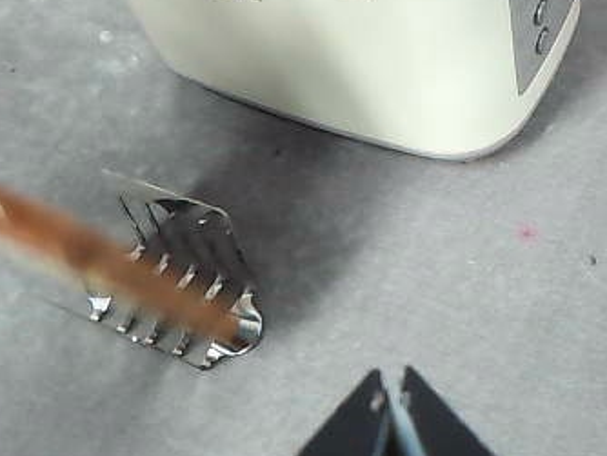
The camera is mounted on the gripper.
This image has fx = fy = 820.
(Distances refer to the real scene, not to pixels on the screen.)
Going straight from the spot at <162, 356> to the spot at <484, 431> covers 0.18 meters.
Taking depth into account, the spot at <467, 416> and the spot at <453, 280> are 0.07 meters apart.
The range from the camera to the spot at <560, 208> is 0.42 meters.
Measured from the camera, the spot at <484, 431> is 0.38 meters away.
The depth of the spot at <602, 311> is 0.39 meters.
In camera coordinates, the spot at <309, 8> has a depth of 0.37 meters.
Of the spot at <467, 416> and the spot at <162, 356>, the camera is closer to the spot at <467, 416>.
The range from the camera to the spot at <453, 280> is 0.42 meters.
